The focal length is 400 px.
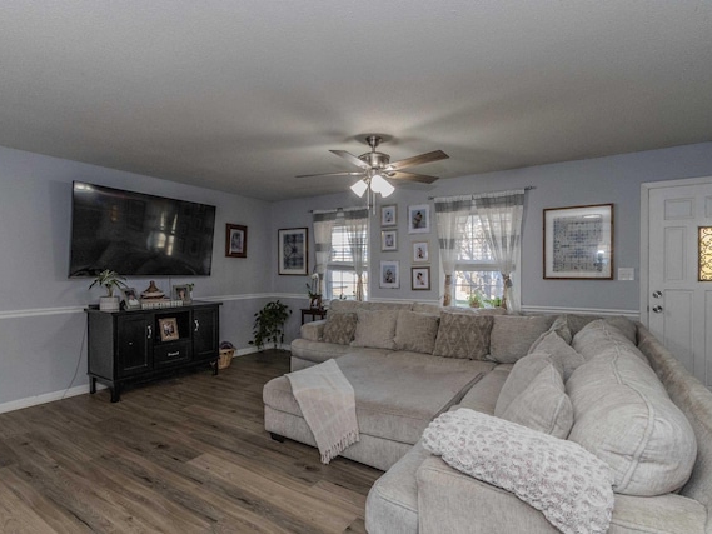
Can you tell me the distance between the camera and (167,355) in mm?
4362

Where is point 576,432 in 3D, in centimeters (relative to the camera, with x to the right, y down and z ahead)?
(75, 56, 138)

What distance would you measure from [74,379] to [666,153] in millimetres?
6303

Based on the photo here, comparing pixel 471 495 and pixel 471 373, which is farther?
pixel 471 373

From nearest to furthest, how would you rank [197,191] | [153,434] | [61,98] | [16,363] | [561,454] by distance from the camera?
1. [561,454]
2. [61,98]
3. [153,434]
4. [16,363]
5. [197,191]

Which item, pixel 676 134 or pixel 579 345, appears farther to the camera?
pixel 676 134

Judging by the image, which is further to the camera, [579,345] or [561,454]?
[579,345]

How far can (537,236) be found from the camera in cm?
442

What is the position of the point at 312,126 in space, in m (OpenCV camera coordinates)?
(-0.35, -1.11, 3.12)

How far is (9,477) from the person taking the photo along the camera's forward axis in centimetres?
247

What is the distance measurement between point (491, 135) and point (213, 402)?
3.57 metres

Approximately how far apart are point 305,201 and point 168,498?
14.8 ft

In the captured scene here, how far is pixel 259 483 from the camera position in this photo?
96.7 inches

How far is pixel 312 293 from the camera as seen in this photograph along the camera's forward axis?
5.88 meters

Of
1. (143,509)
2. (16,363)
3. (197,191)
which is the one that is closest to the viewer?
(143,509)

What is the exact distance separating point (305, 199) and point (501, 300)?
3216 mm

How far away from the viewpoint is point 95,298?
14.2ft

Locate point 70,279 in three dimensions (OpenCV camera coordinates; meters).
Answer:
(-3.01, 0.13, 4.09)

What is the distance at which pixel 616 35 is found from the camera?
1958 millimetres

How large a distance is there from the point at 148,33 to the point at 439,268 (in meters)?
3.86

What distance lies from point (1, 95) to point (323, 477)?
3.24 metres

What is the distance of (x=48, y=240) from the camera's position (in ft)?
12.9

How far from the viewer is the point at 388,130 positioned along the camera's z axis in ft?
10.6
